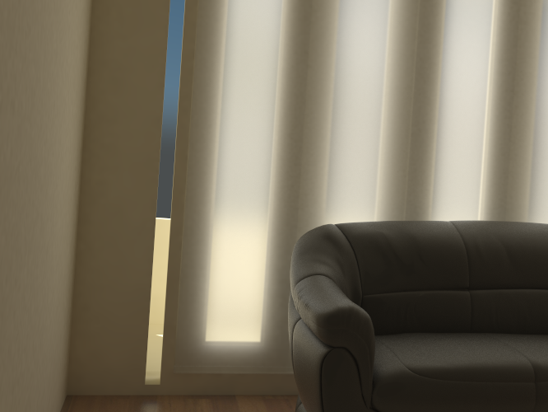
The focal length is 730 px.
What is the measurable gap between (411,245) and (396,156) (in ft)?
1.80

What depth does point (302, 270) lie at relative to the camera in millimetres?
3161

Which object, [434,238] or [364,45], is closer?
[434,238]

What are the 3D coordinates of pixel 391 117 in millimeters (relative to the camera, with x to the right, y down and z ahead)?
(587, -443, 3612)

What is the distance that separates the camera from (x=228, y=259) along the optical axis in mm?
3537

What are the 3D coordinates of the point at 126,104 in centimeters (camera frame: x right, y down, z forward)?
(-69, -48, 343)

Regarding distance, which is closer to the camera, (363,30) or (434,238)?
(434,238)

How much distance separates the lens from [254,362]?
11.8ft

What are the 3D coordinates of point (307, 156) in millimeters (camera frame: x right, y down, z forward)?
(163, -244, 3560)

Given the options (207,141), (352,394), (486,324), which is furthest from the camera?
(207,141)

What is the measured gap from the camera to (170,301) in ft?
11.6

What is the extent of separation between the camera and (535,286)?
3.33 meters

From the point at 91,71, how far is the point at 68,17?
0.78 m

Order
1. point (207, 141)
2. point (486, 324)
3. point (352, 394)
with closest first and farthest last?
point (352, 394), point (486, 324), point (207, 141)

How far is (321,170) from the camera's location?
3.58 meters

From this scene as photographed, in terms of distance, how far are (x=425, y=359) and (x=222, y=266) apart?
1.19 metres

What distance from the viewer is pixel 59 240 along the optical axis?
2829 mm

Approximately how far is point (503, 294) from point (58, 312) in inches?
75.8

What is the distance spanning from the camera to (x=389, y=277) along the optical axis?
3225 millimetres

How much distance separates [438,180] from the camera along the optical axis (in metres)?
3.67

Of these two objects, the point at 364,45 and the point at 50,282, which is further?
the point at 364,45

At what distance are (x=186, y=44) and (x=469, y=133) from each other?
1488 mm

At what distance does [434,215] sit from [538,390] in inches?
46.9
